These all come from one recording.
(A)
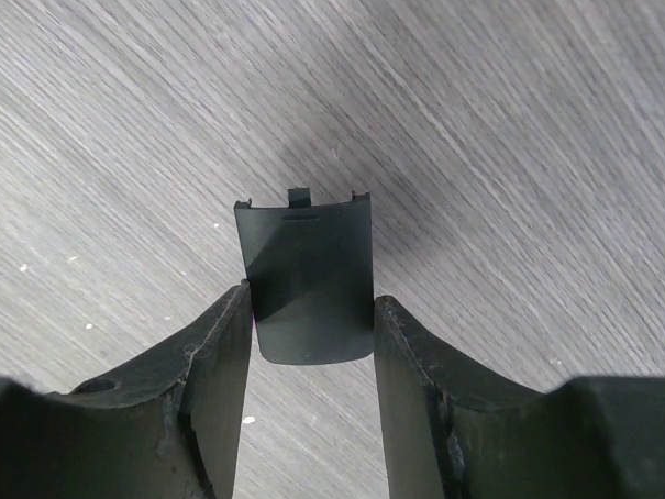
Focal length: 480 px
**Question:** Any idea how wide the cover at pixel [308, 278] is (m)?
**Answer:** approximately 0.037 m

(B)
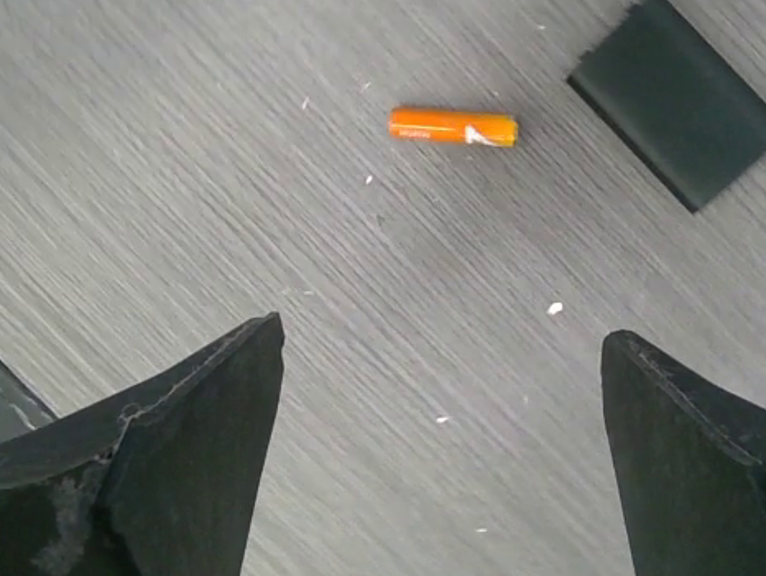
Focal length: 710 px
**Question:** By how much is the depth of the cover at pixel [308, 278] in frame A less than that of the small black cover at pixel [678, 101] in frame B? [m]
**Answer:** 0.086 m

